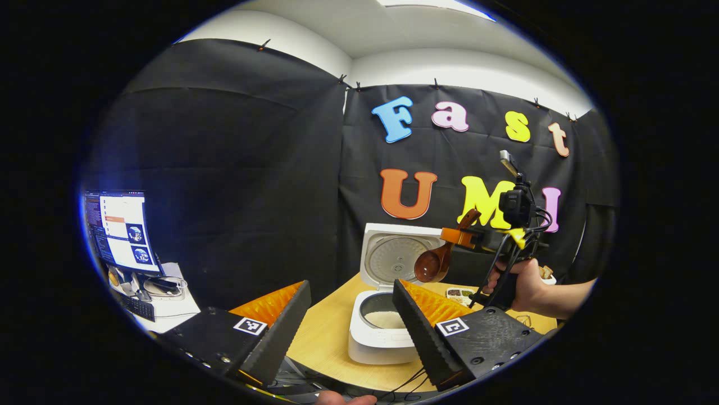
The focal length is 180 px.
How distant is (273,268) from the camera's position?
0.717 meters

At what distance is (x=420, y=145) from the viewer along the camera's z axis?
901mm

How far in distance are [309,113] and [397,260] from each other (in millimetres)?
850

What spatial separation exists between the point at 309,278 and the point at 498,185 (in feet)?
3.850

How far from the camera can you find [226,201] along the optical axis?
21.17 inches

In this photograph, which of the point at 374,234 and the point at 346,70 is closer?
the point at 374,234

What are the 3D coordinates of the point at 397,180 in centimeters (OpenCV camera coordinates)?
(21.5, -14.1, 94.6)

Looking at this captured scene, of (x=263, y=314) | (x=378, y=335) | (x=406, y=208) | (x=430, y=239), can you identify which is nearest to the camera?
(x=263, y=314)

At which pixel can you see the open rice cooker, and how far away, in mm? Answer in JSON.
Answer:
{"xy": [382, 320], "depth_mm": 418}

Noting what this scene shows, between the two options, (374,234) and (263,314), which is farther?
(374,234)

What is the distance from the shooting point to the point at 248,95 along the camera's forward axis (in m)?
0.496

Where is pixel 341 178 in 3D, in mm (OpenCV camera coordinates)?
(-100, -168, 1040)

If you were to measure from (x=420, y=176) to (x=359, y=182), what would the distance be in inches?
13.56

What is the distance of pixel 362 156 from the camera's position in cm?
101.2

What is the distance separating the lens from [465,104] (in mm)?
759

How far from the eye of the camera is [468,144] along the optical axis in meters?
0.787

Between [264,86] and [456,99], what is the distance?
3.376ft

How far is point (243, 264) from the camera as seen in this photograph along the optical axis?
0.600 metres
